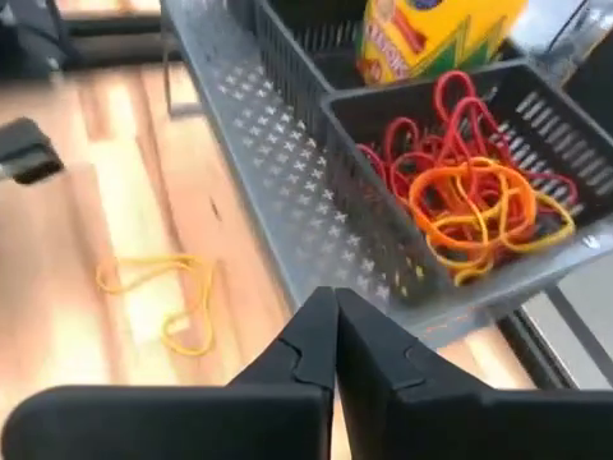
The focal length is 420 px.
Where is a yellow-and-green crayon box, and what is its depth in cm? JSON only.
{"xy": [427, 37], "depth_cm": 23.5}
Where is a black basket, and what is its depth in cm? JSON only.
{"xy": [561, 145], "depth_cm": 24.6}
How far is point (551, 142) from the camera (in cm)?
25.1
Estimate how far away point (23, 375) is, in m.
0.28
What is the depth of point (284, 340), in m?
0.07
